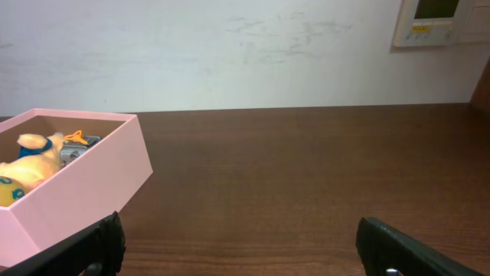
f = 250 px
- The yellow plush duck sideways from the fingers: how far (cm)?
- 27.9 centimetres to the left
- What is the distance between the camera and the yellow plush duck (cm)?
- about 33.1 centimetres
